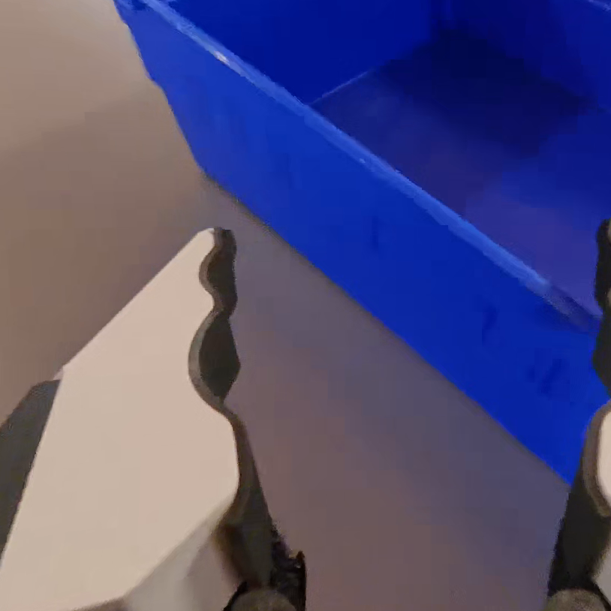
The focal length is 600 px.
Range to point (255,487)? (in cm) Format: JSON -> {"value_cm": 7.9}
distance camera point (31,266)
(in cm) Format: JSON -> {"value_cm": 28.6}
How far from point (22,170) is point (31,266)? (in cm) Format: JSON -> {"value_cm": 6.3}
How far from the camera would you say point (142,142) is? (in cm) Format: JSON -> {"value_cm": 32.5}
How far off is point (22,170) from whoever took this picture? (in cm) Format: JSON -> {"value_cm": 32.1}
